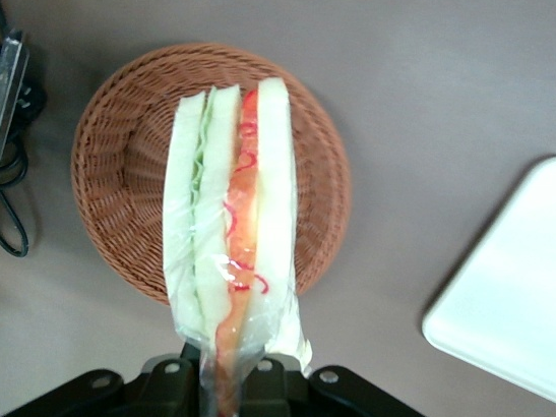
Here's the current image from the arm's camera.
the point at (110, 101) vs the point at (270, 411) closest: The point at (270, 411)
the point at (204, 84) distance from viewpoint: 40.9cm
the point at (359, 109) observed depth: 41.3cm
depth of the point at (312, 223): 43.3cm
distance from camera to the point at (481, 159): 41.7cm
